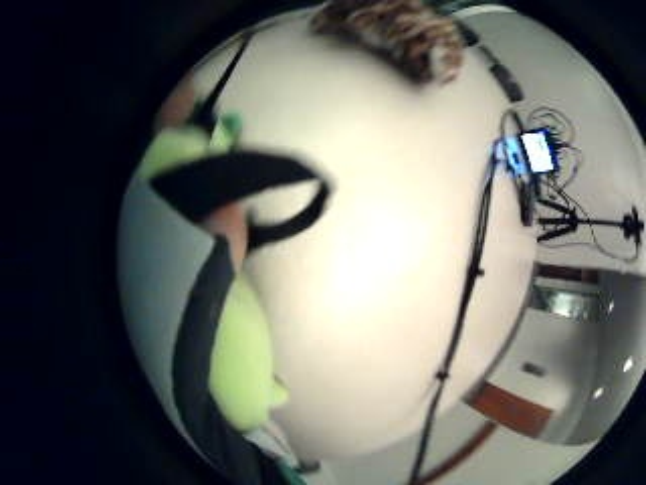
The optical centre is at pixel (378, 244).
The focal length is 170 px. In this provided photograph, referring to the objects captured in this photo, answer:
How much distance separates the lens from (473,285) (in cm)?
16.0

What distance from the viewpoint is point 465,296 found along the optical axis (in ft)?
0.521

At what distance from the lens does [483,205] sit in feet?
0.550
